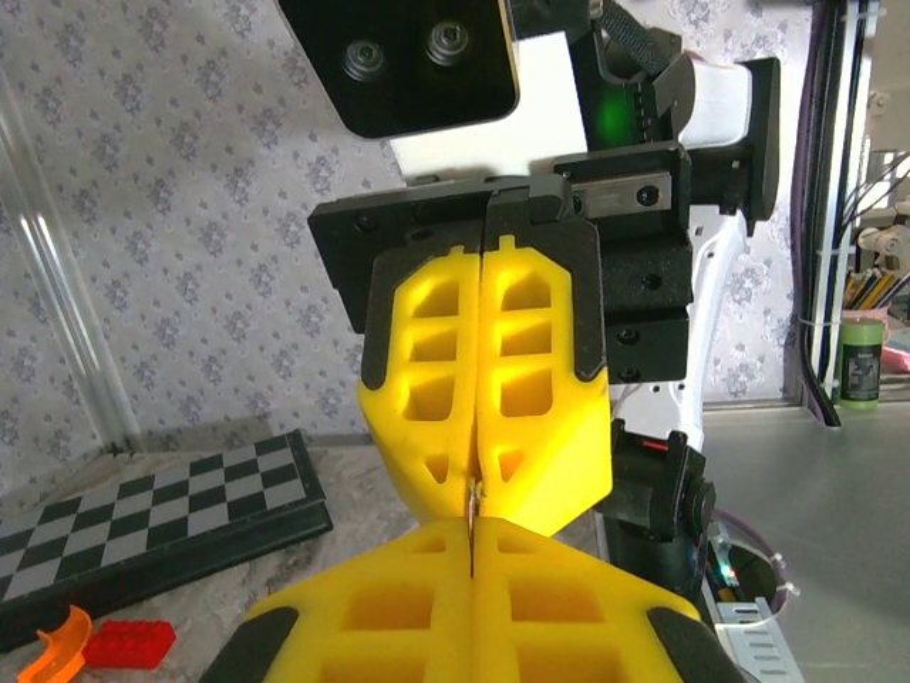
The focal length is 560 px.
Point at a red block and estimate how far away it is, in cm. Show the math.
Location: (124, 643)
Opposite edges: (87, 644), (171, 646)
Size in the image = √((171 - 87)² + (646 - 644)²) = 84 px
Actual size ≈ 7.0 cm
Distance from the camera = focal length × actual size / size in the image = 560 × 7.0 / 84 = 46.7 cm
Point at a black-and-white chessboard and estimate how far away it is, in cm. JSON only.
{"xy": [100, 551], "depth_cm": 55.3}
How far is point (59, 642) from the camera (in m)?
0.483
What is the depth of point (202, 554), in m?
0.555
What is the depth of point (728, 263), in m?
0.441
